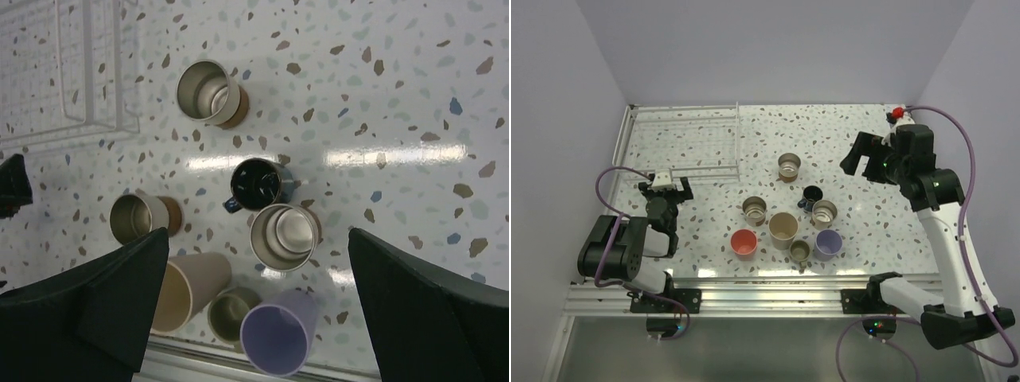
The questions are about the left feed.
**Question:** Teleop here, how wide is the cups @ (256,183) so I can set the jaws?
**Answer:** 0.062 meters

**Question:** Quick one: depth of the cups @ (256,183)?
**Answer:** 0.403 meters

